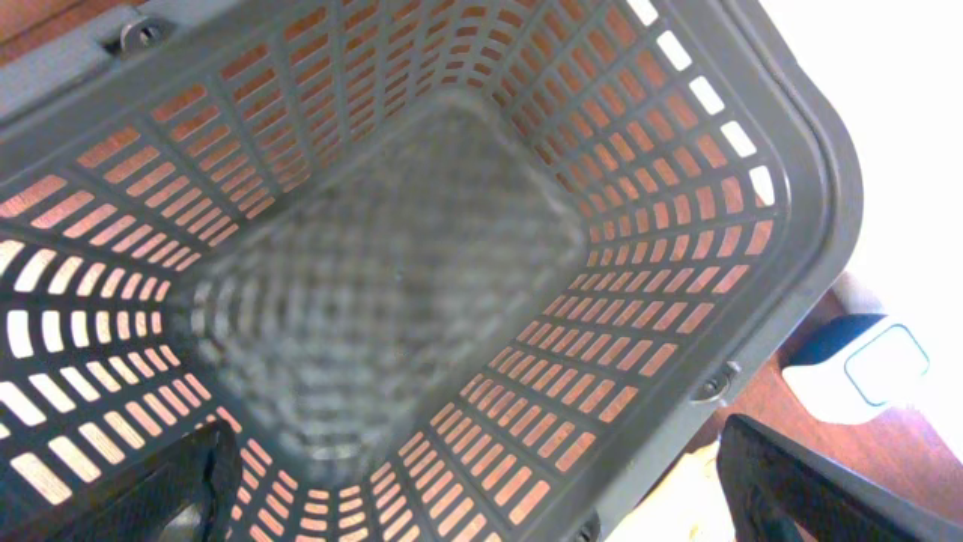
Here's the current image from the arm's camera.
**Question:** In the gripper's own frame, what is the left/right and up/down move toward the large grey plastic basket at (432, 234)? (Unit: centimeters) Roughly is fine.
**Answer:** 5 cm left / 10 cm down

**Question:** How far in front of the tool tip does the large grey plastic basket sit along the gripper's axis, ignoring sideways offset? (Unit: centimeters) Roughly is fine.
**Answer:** roughly 36 cm

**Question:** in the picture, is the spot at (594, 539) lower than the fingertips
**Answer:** yes

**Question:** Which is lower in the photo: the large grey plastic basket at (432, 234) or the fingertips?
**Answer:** the fingertips

